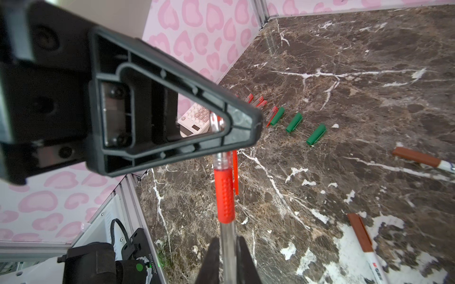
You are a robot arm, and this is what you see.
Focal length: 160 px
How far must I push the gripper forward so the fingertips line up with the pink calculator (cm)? roughly 36.9cm
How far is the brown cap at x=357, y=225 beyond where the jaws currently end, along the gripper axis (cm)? roughly 7.7cm
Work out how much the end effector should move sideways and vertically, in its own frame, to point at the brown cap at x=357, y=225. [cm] 17.4cm right, 9.7cm down
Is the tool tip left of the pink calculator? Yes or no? no
